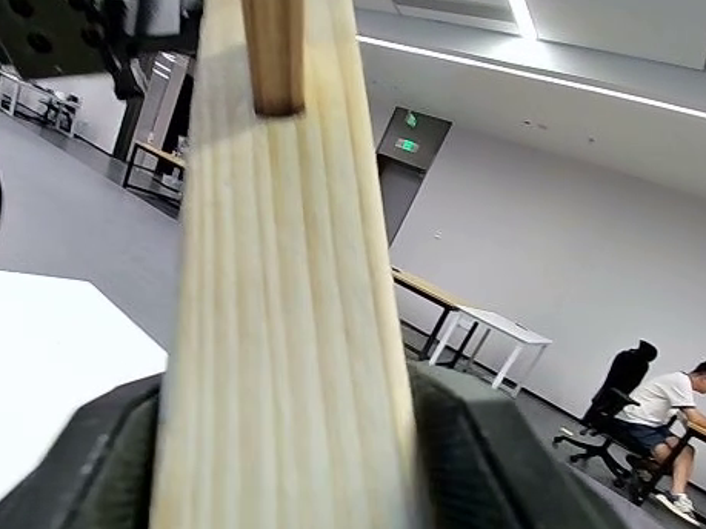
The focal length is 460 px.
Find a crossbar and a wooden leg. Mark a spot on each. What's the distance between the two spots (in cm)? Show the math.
Crossbar: at (269, 13), depth ≈ 8.2 cm
Wooden leg: at (280, 306), depth ≈ 8.4 cm
Offset in the image plane ≈ 5.2 cm
Depth offset = 8.4 - 8.2 = 0.2 cm
Straight-line distance = sqrt(offset in the image plane^2 + depth offset^2) = sqrt(5.2^2 + 0.2^2) = 5.2 cm
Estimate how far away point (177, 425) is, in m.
0.076
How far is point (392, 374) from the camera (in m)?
0.079
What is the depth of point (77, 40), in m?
0.160
